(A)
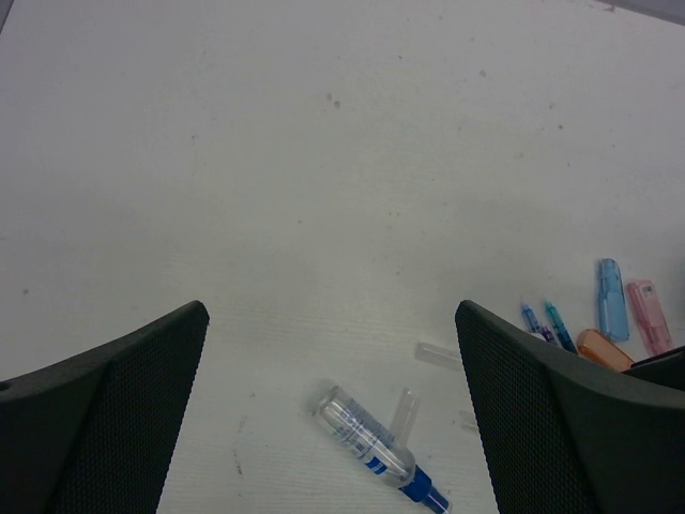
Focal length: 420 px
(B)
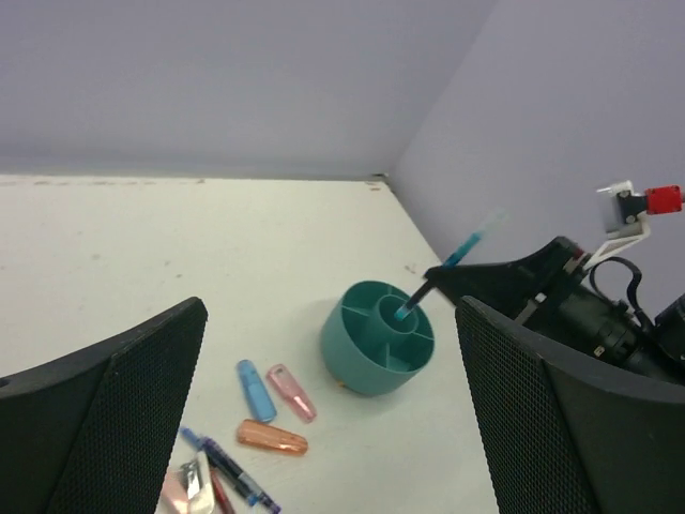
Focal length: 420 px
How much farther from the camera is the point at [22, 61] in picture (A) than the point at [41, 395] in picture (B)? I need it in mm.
290mm
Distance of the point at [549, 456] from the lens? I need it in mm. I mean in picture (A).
85mm
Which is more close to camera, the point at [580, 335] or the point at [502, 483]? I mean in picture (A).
The point at [502, 483]
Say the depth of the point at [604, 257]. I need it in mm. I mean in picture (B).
311mm
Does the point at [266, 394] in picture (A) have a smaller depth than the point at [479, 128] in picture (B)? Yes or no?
Yes
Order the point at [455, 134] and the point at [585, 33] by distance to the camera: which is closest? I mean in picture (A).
The point at [455, 134]
